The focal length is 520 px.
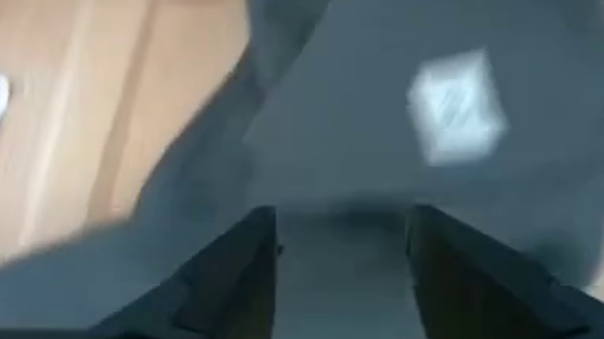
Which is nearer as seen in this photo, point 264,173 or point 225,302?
point 225,302

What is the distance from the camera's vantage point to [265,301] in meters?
0.09

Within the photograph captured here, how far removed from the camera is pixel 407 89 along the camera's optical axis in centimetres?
24.7

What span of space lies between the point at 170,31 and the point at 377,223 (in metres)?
0.17

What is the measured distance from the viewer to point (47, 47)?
311 millimetres

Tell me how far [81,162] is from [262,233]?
230 millimetres

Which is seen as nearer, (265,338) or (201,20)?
(265,338)

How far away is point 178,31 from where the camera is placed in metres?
0.30

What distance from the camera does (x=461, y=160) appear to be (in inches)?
9.38

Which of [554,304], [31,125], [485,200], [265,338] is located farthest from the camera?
[31,125]

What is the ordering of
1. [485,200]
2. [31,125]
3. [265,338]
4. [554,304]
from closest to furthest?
[554,304], [265,338], [485,200], [31,125]

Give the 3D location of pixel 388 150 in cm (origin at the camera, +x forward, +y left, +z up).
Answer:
(24.3, -3.9, 0.9)

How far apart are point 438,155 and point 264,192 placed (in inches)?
3.24

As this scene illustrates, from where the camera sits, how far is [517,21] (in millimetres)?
251

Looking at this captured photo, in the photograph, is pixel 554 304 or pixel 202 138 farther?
pixel 202 138

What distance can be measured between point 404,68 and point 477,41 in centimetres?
3.7

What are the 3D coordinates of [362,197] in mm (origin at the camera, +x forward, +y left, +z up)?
(240, -27, -13)

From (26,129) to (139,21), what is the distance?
3.63 inches

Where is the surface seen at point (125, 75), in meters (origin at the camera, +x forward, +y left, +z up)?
(0.298, 0.103, 0.055)

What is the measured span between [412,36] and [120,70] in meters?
0.17

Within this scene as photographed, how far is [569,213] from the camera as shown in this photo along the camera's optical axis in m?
0.23

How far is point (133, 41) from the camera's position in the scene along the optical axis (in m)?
0.30

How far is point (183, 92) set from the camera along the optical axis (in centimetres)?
29.0
